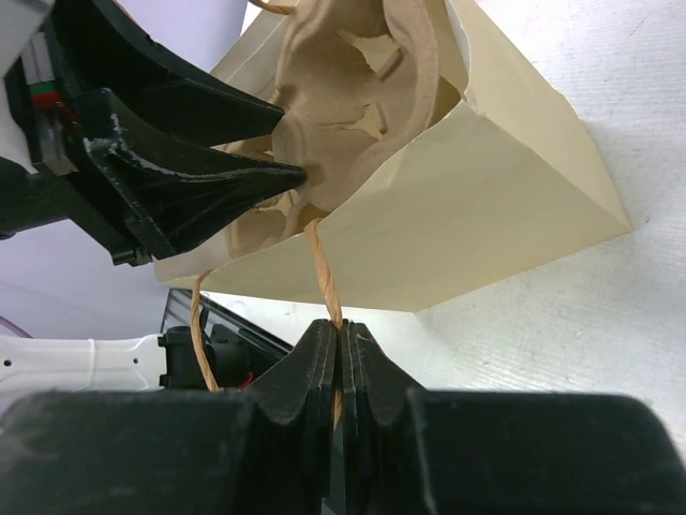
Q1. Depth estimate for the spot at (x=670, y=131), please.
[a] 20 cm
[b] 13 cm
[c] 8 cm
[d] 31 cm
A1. d

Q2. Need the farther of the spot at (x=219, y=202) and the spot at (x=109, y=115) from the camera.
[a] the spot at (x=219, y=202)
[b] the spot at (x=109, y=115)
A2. a

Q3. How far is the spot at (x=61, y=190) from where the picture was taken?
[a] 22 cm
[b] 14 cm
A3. b

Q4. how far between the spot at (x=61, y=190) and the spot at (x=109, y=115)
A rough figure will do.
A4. 3 cm.

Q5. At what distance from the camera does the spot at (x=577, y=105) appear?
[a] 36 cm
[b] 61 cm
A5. a

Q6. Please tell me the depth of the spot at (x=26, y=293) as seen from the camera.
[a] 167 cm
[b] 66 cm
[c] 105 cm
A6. b

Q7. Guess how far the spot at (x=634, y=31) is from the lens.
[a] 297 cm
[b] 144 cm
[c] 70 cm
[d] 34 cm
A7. d

